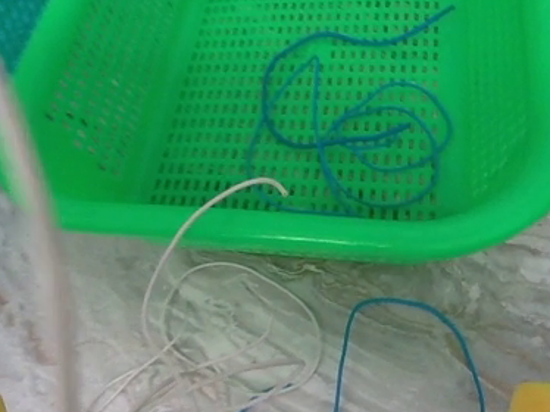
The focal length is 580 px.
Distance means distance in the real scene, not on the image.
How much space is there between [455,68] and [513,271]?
13.4cm

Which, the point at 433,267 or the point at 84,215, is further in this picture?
the point at 433,267

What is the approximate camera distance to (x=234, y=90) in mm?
383

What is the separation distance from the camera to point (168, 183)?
358 mm

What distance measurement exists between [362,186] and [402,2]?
15.0cm

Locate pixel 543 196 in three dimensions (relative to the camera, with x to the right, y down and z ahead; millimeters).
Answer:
(98, -4, 213)

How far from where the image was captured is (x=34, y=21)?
0.402 meters

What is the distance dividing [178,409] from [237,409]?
0.101 feet

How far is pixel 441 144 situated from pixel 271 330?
0.472ft

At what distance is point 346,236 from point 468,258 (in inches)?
4.65

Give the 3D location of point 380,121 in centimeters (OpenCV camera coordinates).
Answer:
(6.3, -5.1, 35.1)

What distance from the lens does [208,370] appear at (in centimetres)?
29.8

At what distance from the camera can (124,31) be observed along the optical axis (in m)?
0.355

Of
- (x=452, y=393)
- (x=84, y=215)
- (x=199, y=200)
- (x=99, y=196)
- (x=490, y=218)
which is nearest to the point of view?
(x=490, y=218)

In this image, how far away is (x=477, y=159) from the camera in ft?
1.014

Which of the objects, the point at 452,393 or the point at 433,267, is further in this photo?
the point at 433,267

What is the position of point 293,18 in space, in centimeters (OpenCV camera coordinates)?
(1.3, -13.4, 40.8)

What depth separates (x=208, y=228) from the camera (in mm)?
229

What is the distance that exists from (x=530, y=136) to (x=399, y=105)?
0.413ft

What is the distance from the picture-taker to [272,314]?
0.308 meters

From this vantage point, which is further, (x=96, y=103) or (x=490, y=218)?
(x=96, y=103)

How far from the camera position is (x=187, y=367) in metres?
0.301

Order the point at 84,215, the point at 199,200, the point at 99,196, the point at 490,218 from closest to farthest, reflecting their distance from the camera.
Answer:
the point at 490,218 < the point at 84,215 < the point at 99,196 < the point at 199,200
